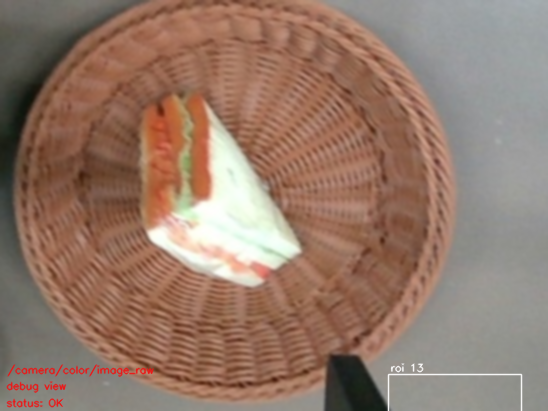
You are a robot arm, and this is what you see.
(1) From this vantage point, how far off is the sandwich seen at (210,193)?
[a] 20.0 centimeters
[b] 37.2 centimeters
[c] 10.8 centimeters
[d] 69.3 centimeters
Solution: b
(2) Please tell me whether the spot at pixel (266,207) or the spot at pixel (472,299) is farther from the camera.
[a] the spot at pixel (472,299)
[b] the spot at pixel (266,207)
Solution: a
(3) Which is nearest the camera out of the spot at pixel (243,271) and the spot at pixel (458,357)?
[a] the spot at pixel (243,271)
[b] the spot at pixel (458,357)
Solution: a
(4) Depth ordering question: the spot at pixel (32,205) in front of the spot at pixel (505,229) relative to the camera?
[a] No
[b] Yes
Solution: b
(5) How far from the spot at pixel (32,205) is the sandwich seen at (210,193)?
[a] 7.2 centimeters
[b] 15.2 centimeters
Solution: b
